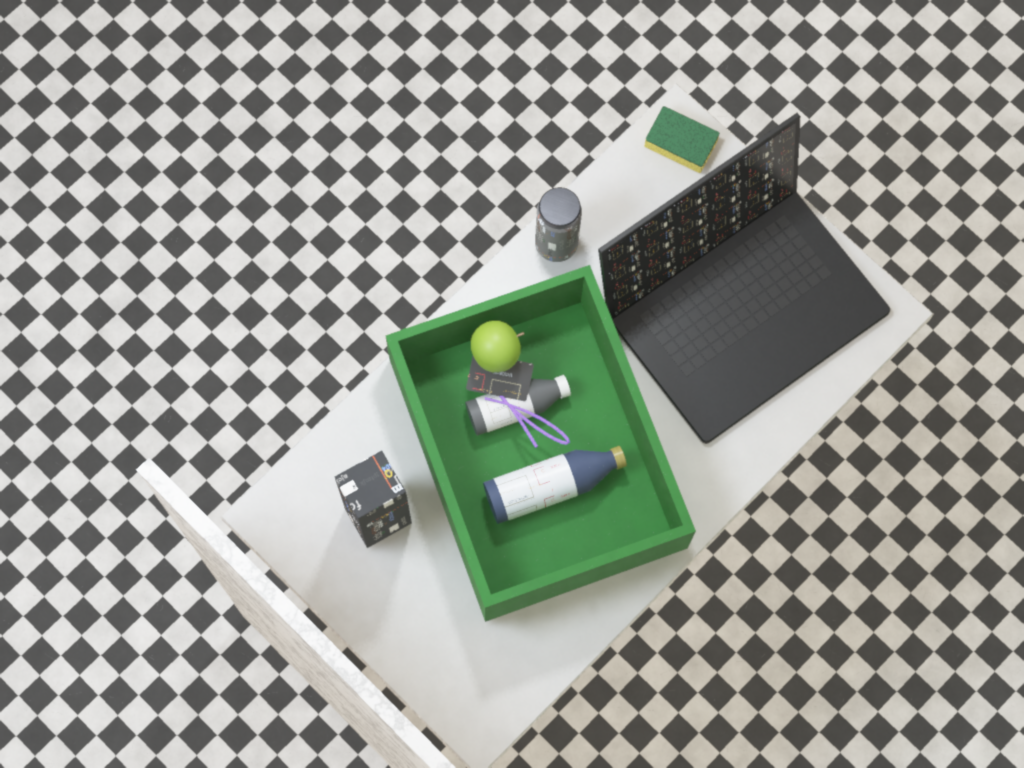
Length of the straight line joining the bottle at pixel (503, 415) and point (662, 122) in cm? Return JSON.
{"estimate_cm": 50}
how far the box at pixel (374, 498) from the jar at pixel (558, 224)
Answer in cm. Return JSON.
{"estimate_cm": 47}
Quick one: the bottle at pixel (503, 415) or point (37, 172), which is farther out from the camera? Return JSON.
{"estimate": "point (37, 172)"}
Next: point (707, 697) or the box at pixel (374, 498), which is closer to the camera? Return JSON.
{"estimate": "box at pixel (374, 498)"}
